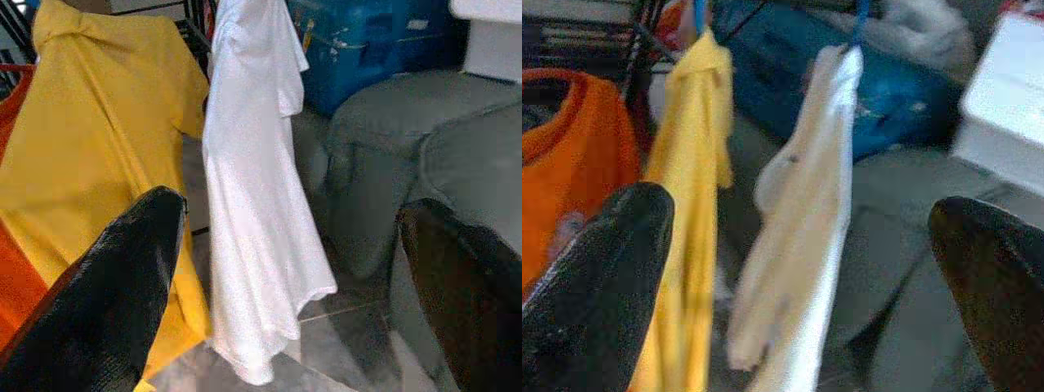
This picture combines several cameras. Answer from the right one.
Point (x=1037, y=329) lies at roughly 66 mm from the camera.
From the lens, point (x=1038, y=298) is about 65 mm away.
Taking depth into account, point (x=556, y=289) and point (x=1038, y=298) are 76 mm apart.
The distance from the camera to point (x=589, y=286) is 62 mm.
From where the picture was taken, point (x=576, y=287) is about 61 mm away.
